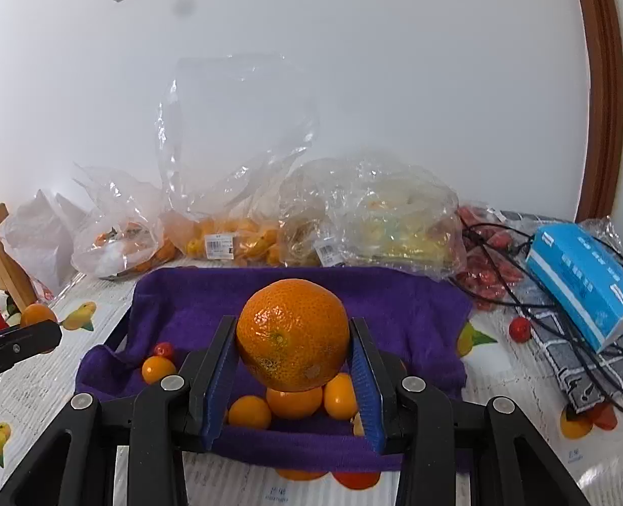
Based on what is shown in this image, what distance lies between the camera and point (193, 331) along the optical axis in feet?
1.077

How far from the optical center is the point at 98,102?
1.472 feet

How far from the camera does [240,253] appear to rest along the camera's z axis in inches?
16.48

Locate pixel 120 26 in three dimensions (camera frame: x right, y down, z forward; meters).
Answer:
(-0.337, -0.408, 0.365)

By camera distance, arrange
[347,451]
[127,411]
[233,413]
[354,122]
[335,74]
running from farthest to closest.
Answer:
[354,122] → [335,74] → [233,413] → [347,451] → [127,411]

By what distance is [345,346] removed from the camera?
10.7cm

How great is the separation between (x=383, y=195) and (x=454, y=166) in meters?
0.303

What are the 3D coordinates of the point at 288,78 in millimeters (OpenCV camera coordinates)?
(-23, -190, 300)

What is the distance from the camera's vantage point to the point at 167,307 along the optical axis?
1.164 feet

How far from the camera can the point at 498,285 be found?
30.5cm

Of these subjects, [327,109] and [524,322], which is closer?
[524,322]

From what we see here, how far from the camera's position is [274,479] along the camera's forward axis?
189mm

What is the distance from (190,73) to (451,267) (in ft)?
1.129

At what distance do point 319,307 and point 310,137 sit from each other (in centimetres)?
23.9

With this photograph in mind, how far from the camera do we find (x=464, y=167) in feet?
1.471

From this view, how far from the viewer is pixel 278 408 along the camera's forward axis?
0.214m

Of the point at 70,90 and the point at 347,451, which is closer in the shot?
the point at 347,451

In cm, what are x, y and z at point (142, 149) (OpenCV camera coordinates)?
(-31.7, -19.4, 49.9)

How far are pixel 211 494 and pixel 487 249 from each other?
0.382 metres

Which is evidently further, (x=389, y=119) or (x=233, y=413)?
(x=389, y=119)

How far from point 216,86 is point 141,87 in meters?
0.264

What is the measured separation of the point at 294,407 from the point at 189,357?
0.151 meters

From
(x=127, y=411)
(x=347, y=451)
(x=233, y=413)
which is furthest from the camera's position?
(x=233, y=413)
